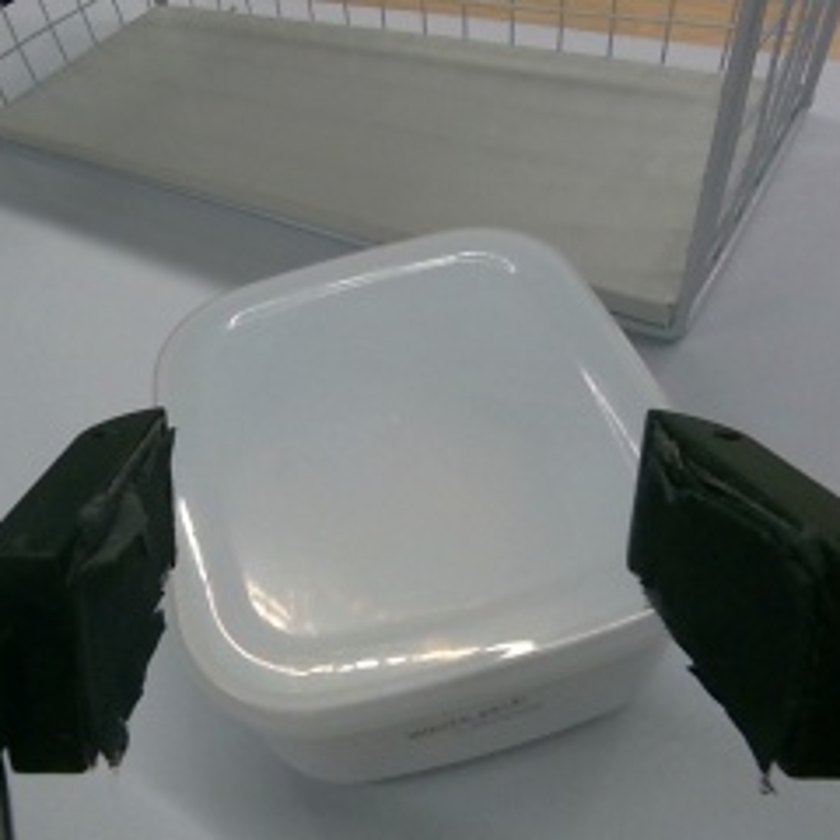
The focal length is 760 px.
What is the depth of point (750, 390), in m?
0.245
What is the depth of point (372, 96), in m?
0.374
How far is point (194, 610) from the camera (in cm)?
15.6
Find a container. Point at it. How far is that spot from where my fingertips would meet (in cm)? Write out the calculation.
Where the fingertips would meet: at (398, 463), depth ≈ 11.2 cm
Container: at (407, 393), depth ≈ 18.0 cm
Ahead = object depth - fingertip depth = 18.0 - 11.2 = 6.8 cm
Right of the fingertips ≈ 0.8 cm
Down from the fingertips ≈ -1.3 cm
Distance = √(ahead² + right² + down²) = √(6.8² + 0.8² + (-1.3)²) = 7.0 cm
